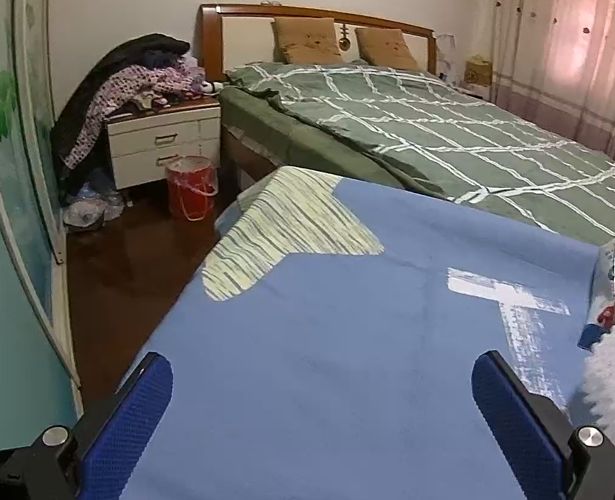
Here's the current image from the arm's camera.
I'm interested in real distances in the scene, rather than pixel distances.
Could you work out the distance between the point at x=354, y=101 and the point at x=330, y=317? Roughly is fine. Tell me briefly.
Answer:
Looks like 1.6 metres.
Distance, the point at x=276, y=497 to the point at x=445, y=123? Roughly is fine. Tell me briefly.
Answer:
Around 1.7 metres, point to point.
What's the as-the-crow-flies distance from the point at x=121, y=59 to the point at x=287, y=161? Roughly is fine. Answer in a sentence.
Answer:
It comes to 1.0 metres.
